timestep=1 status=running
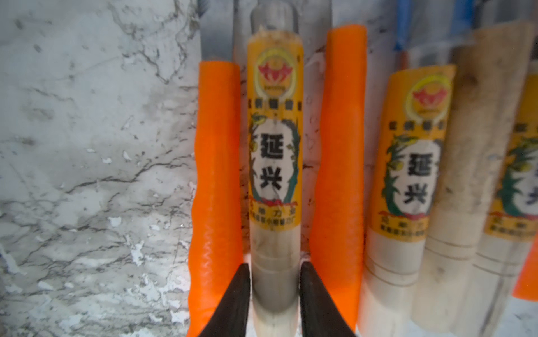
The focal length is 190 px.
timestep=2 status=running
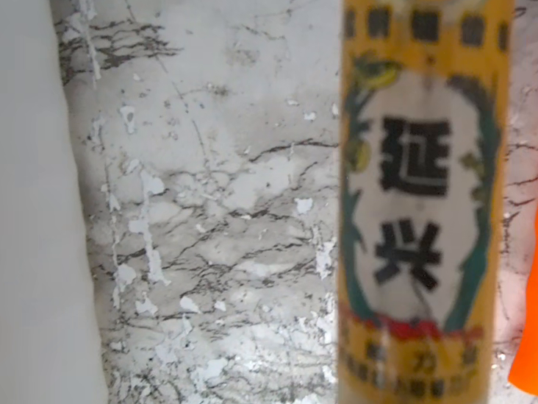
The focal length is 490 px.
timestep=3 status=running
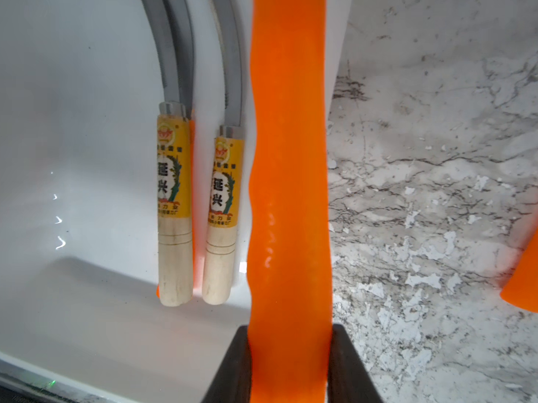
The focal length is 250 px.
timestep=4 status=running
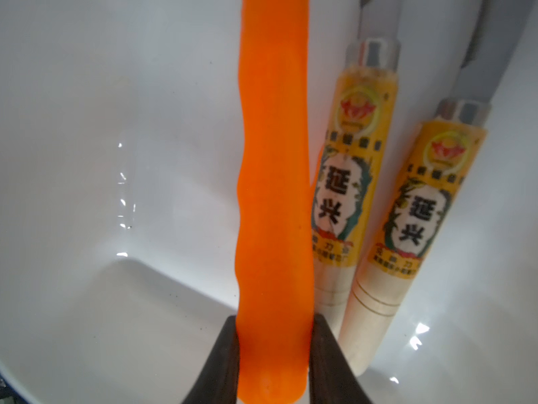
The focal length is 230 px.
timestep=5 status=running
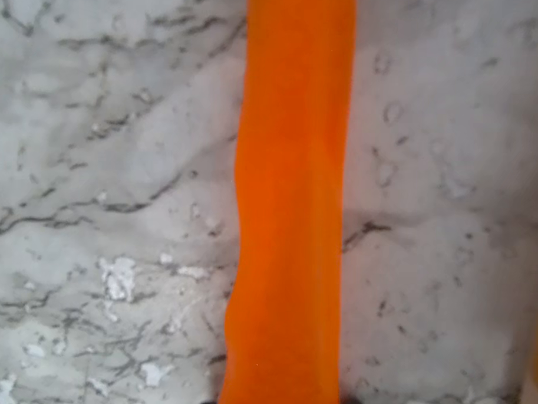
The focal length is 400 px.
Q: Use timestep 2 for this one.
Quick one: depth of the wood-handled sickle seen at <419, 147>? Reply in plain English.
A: Around 5.4 cm.
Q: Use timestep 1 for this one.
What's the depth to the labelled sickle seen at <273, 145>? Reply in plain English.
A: Roughly 6.6 cm from the viewpoint.
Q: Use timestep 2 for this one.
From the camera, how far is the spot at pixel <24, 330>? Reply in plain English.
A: 18.1 cm, roughly.
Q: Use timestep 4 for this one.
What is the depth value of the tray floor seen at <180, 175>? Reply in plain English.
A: 13.3 cm, roughly.
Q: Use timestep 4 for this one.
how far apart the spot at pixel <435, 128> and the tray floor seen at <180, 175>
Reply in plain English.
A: My estimate is 12.7 cm.
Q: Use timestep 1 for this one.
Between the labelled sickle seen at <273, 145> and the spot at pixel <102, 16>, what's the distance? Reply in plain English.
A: Looks like 8.4 cm.
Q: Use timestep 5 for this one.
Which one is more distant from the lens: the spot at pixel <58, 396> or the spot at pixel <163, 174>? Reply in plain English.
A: The spot at pixel <58, 396>, I'd say.
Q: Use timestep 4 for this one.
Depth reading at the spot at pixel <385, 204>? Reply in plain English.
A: Estimated at 11.6 cm.
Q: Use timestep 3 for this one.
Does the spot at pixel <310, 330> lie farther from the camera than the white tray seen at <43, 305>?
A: nope
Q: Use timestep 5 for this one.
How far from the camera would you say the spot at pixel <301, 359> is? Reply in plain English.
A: About 7.6 cm from the camera.
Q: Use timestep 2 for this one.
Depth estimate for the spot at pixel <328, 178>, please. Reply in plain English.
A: Roughly 18.4 cm.
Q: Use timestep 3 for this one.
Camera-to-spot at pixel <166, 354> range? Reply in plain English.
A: Roughly 19.9 cm.
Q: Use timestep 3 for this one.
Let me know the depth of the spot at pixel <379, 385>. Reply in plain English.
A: About 22.1 cm from the camera.
